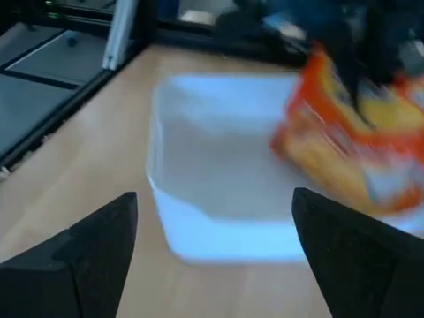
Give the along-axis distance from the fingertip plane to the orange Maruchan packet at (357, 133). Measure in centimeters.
11.6 cm

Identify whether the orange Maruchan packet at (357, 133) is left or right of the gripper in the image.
Right

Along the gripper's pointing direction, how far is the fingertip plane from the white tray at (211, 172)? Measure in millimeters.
162 mm

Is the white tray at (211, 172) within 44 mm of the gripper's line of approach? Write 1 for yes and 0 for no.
0

